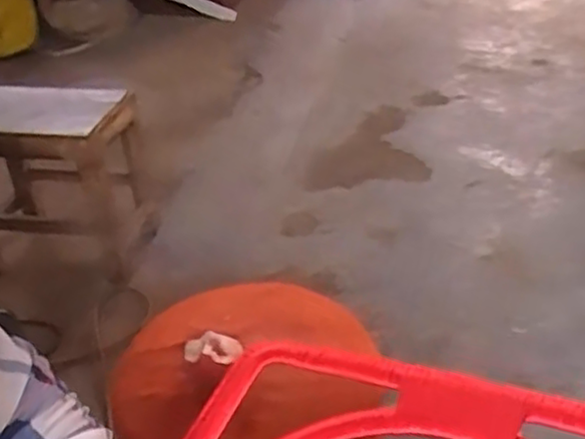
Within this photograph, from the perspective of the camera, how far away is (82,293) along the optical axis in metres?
1.235

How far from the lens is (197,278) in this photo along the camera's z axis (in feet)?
4.092

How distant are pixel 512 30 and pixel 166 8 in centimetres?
123.9

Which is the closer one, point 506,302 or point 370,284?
point 506,302

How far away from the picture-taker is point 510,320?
1167 millimetres

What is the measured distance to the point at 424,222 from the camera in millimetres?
1381

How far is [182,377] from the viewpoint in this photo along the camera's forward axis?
73.3 cm

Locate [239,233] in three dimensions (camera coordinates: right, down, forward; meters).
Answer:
(-0.113, 0.029, 1.473)

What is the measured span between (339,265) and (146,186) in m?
0.409

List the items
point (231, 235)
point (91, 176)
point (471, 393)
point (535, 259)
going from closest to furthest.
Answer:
point (471, 393)
point (91, 176)
point (535, 259)
point (231, 235)

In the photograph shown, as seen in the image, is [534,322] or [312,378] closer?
[312,378]

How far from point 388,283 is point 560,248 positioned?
356mm

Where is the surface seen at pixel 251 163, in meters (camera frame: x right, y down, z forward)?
(-0.103, -0.141, 1.740)

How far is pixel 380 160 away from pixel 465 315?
1.968 ft

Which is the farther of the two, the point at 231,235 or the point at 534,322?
the point at 231,235

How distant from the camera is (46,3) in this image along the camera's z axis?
2290mm

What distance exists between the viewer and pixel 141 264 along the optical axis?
126.0cm

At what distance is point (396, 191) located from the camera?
59.88 inches

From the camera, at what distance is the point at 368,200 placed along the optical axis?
1.486 m

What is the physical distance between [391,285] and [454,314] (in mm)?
137

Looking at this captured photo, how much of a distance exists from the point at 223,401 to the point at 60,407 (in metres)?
0.127

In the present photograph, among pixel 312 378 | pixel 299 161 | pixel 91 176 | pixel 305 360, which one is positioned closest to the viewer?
pixel 305 360

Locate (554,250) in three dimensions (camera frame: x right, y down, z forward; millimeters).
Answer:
(518, 60, 1353)
